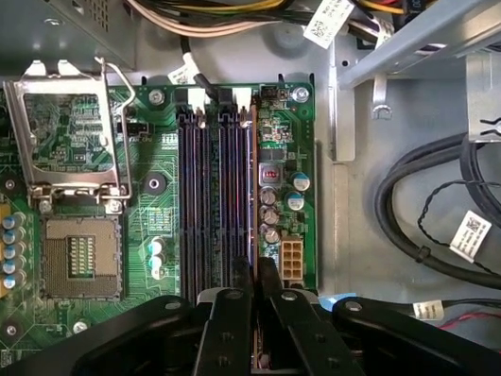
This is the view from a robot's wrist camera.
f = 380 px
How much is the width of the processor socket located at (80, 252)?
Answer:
3.9 cm
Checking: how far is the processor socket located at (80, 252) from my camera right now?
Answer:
18.9 cm
